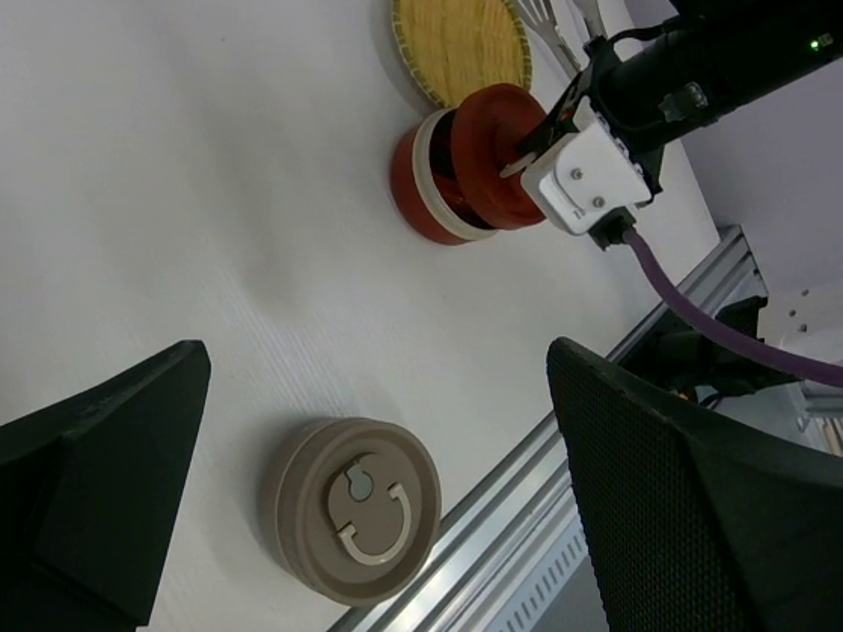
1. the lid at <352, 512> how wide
120 millimeters
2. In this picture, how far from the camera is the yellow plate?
579 millimeters
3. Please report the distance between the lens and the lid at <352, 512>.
371 millimeters
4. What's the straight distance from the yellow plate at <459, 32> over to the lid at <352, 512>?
454 millimeters
